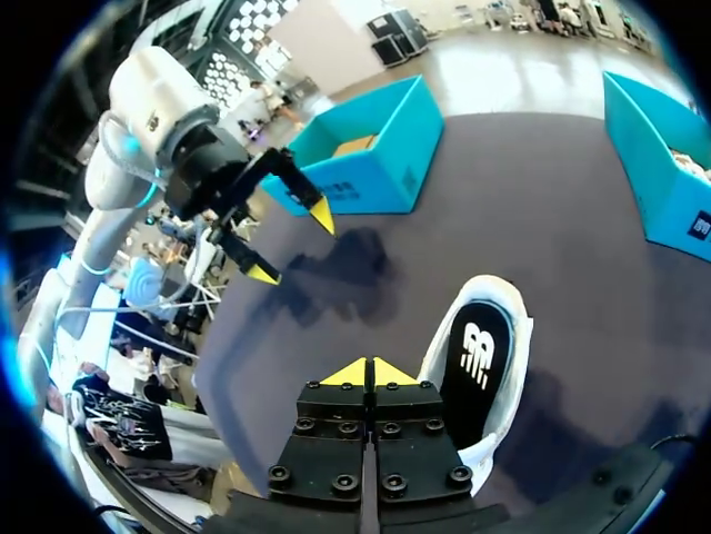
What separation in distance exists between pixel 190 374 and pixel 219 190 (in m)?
3.696

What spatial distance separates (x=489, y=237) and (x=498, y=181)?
113 mm

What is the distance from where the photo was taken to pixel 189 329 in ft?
7.959

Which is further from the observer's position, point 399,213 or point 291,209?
point 291,209

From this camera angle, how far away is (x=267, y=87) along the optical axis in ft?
13.631

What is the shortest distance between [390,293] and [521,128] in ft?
1.428

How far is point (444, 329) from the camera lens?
0.196m

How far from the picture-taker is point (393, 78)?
10.540ft

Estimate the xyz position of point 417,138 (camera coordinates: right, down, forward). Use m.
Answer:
(0.084, -0.246, 0.371)

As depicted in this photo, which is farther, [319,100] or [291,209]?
[319,100]

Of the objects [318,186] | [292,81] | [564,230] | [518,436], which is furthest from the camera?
[292,81]

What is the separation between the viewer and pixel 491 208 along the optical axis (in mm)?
313

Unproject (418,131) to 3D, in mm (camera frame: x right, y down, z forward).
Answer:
(88, -264, 374)

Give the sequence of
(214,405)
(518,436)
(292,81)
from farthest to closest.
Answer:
(292,81), (214,405), (518,436)

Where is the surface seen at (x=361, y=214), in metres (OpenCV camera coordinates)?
(-0.020, -0.120, 0.462)

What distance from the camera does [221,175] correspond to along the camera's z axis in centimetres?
15.1

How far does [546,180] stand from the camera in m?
0.276

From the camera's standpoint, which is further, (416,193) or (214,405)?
(214,405)

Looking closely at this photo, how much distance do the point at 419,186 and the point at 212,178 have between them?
34.4 cm

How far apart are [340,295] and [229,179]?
0.873 ft

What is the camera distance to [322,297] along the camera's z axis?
0.415m

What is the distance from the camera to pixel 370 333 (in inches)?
13.05

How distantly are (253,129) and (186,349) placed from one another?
240.62 inches
